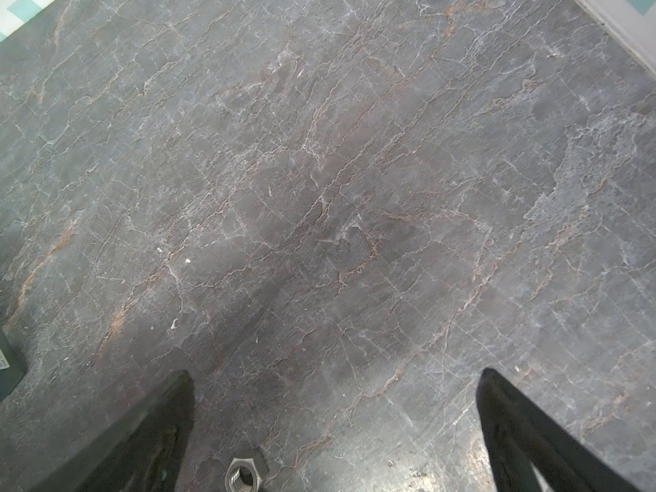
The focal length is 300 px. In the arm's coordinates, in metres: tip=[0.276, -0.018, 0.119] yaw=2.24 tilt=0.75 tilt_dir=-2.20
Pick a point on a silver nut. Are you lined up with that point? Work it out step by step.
Silver nut: pixel (247, 472)
Spot straight below the gripper: (370, 344)
Gap right in the picture: about -0.086 m
Gap up in the picture: about -0.078 m
Picture right, in the arm's axes = (cos(yaw), sin(yaw)) = (cos(2.24), sin(2.24)) = (-0.620, 0.784)
Picture up, in the arm's axes = (-sin(yaw), cos(yaw)) = (-0.784, -0.620)
Move = gap right * picture right + gap up * picture up = -0.086 * (-0.620, 0.784) + (-0.078) * (-0.784, -0.620) = (0.114, -0.019) m
Target = tip + move = (0.276, -0.018) + (0.114, -0.019) = (0.390, -0.037) m
Distance to move = sqrt(0.114^2 + (-0.019)^2) = 0.116 m
Lined up (within 0.02 m)? 0.116 >= 0.02, so no
